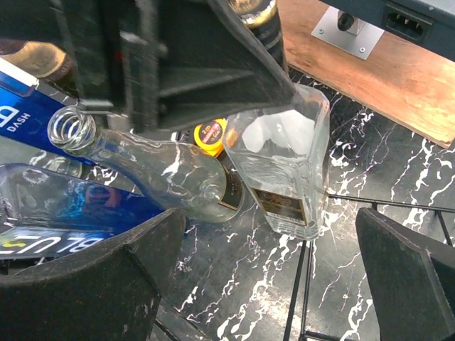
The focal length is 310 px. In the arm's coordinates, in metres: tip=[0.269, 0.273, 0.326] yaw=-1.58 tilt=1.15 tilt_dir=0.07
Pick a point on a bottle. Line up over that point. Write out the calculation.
Bottle: at (276, 138)
Where the gripper would land: (303, 241)
Error right in the picture ≈ 0.004 m
Error up in the picture ≈ 0.051 m
Picture right, in the arm's axes = (cos(yaw), sin(yaw)) = (cos(-1.58), sin(-1.58)) = (-0.009, -1.000)
Picture up, in the arm's axes = (-sin(yaw), cos(yaw)) = (1.000, -0.009)
Move = error right × picture right + error up × picture up = 0.004 × (-0.009, -1.000) + 0.051 × (1.000, -0.009) = (0.051, -0.004) m
New position = tip + move = (0.269, 0.273) + (0.051, -0.004) = (0.320, 0.269) m
Distance to move = √(0.051² + (-0.004)²) = 0.051 m
Lined up already (within 0.02 m)? 0.051 ≥ 0.02, so no
